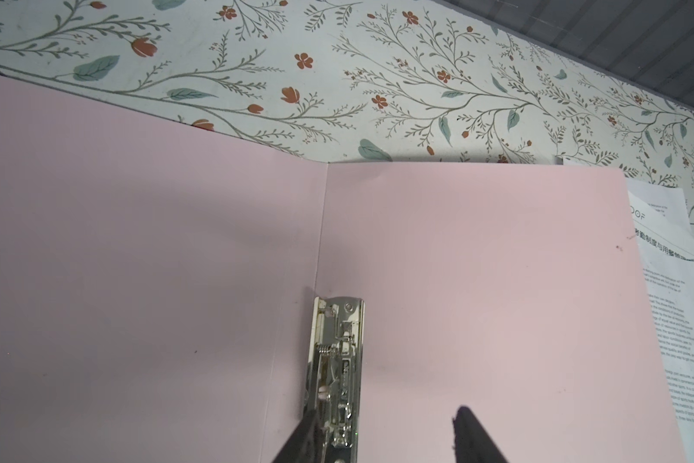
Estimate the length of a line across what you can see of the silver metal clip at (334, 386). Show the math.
Physical size ≈ 3.3 cm
Edge pixels: (306, 385), (359, 388)
Apparent size = sqrt((359 - 306)^2 + (388 - 385)^2) = 53 px
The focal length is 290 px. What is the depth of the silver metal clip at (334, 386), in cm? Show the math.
Distance = focal length * physical size / apparent size = 290 * 3.3 / 53 = 18.1 cm
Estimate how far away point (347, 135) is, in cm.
25.2
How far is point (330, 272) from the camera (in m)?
0.208
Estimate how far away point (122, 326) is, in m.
0.165
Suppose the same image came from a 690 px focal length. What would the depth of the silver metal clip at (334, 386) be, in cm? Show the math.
Distance = focal length * physical size / apparent size = 690 * 3.3 / 53 = 43.0 cm
